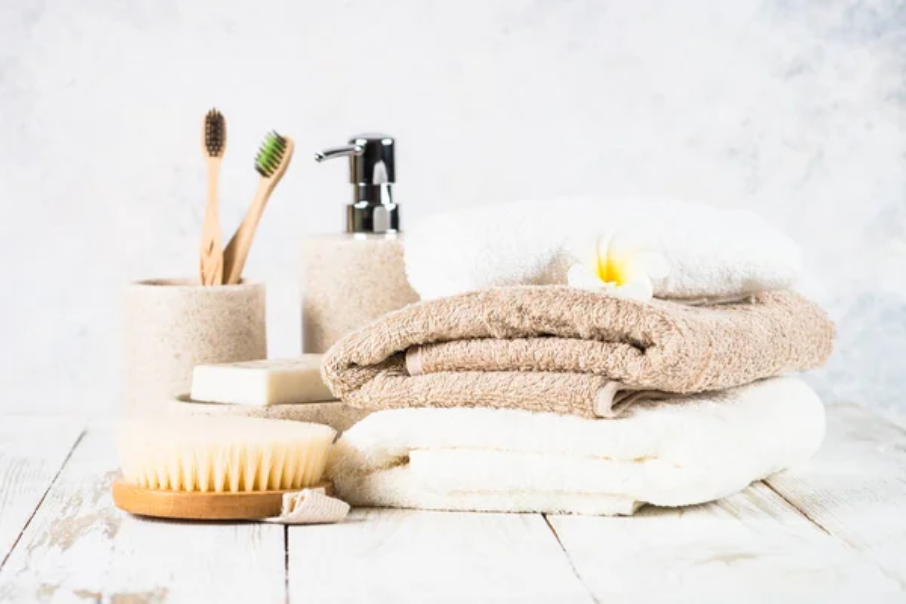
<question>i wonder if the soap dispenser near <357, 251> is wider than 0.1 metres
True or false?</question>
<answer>False.</answer>
